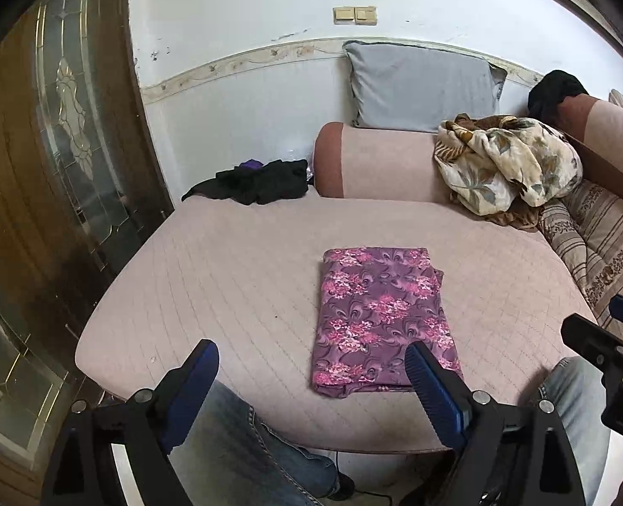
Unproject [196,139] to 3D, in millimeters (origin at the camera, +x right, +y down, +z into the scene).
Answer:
(-581, -585, 1134)

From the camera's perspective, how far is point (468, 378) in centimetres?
32.3

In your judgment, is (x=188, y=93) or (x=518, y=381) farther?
(x=188, y=93)

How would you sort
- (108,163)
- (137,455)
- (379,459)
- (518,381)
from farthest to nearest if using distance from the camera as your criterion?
(108,163), (379,459), (518,381), (137,455)

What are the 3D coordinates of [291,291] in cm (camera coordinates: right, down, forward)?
(-4.0, 7.8, 51.5)

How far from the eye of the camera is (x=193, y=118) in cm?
106.4

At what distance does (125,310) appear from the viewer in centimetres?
50.1

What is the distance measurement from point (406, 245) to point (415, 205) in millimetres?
249

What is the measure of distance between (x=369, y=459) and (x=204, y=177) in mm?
1419

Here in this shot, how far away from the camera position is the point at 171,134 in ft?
3.674

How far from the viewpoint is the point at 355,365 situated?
0.348 meters

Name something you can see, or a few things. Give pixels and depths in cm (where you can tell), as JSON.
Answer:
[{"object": "striped cushion", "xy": [603, 241]}, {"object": "black garment", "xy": [258, 182], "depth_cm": 83.2}, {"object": "crumpled floral blanket", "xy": [506, 166], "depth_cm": 56.9}, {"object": "pink bolster", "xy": [384, 166], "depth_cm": 81.8}, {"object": "glass-panelled door", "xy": [65, 149]}, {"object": "grey pillow", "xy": [422, 90], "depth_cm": 76.8}]

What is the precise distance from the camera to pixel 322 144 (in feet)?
2.922

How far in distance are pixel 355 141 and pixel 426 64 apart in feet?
1.484

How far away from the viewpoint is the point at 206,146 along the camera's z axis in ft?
3.782

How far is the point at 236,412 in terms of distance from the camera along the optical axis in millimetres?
260

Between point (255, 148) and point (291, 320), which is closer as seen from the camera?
point (291, 320)

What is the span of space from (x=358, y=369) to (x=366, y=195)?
650mm
